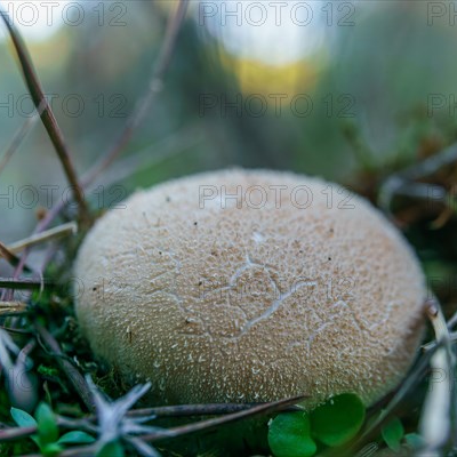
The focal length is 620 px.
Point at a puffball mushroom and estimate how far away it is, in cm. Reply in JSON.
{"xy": [249, 289], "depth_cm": 7.2}
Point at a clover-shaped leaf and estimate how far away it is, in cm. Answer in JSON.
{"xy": [338, 419], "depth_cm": 7.0}
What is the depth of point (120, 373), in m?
0.073
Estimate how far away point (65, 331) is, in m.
0.079
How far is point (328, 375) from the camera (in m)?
0.072
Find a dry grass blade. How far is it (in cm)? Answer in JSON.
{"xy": [222, 419], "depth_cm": 6.7}
